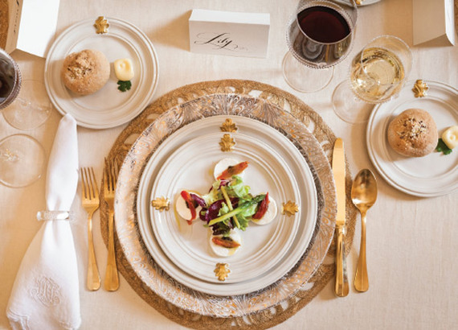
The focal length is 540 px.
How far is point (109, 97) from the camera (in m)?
0.834
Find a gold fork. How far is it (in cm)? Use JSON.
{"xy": [110, 202], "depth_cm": 81.8}
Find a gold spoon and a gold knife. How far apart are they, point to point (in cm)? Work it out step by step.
Gold spoon: pixel (362, 204), depth ≈ 81.4 cm
Gold knife: pixel (341, 218), depth ≈ 80.2 cm
Gap across the image ≈ 4.0 cm
Depth gap = 81.4 - 80.2 = 1.2 cm
Total distance = sqrt(gap across the image^2 + depth gap^2) = sqrt(4.0^2 + 1.2^2) = 4.2 cm
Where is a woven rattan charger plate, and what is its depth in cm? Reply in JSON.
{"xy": [279, 101], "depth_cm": 83.4}
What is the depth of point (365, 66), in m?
0.804
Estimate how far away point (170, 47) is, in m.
0.853
